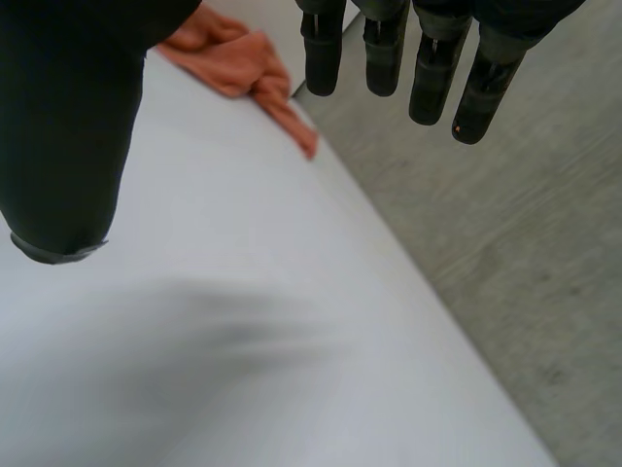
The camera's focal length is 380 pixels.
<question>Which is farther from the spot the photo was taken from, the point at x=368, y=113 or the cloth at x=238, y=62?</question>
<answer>the point at x=368, y=113</answer>
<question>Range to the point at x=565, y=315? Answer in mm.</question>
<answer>535 millimeters</answer>
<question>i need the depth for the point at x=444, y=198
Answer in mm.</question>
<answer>671 millimeters</answer>
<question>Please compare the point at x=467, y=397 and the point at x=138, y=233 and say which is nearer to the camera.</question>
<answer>the point at x=138, y=233</answer>
